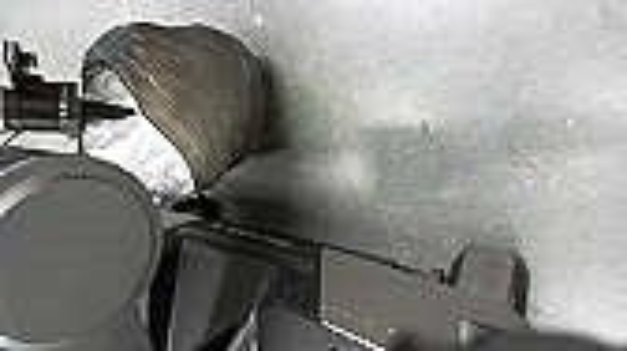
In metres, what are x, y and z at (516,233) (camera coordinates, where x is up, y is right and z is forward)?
(-0.075, 0.264, 0.436)

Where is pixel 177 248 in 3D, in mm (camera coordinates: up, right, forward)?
(-103, -191, 476)

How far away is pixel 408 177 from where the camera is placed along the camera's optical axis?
0.503 meters

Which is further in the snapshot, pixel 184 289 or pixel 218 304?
pixel 184 289

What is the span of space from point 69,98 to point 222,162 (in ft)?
0.721

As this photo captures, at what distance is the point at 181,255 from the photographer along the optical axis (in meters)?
0.478

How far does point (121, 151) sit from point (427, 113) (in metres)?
0.477

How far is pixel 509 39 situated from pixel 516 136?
11.9 cm

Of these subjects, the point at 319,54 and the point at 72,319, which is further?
the point at 319,54

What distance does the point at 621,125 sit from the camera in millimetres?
366

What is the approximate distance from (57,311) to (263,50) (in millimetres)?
497

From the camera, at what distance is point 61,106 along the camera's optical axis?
18.13 inches

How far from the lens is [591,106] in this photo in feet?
1.241

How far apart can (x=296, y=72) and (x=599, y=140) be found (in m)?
0.426

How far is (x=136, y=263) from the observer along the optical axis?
298 millimetres

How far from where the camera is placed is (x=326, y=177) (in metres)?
0.579

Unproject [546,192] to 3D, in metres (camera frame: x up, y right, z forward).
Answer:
(-0.021, 0.286, 0.411)

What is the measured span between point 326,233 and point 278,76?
292 mm

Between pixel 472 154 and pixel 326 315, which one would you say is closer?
pixel 326 315

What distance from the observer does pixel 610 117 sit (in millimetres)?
371

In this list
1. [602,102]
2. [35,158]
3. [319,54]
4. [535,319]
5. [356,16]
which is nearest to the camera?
[35,158]

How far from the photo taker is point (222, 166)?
1.668ft

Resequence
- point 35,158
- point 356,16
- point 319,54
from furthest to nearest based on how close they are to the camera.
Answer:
1. point 319,54
2. point 356,16
3. point 35,158
